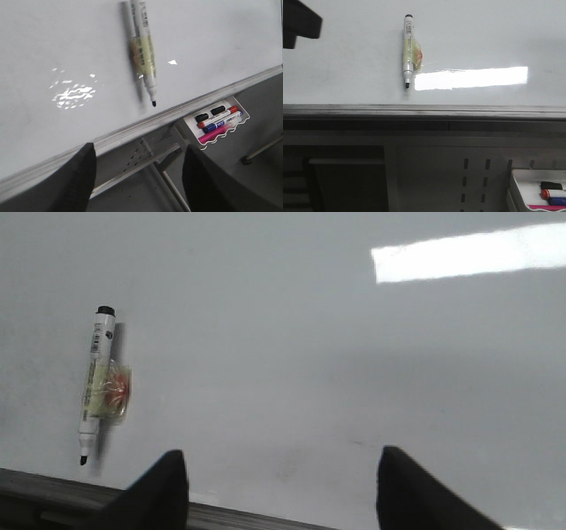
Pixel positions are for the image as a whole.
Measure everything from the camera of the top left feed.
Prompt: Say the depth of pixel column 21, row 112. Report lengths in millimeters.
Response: approximately 196 millimeters

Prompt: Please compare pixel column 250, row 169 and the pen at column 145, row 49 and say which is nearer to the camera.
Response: the pen at column 145, row 49

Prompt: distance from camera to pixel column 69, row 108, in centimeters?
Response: approximately 22.0 centimeters

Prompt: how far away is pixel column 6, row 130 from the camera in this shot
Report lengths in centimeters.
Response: approximately 19.1 centimeters

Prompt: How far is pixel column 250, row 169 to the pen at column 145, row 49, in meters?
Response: approximately 1.480 meters

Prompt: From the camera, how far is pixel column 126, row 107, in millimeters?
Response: approximately 259 millimeters

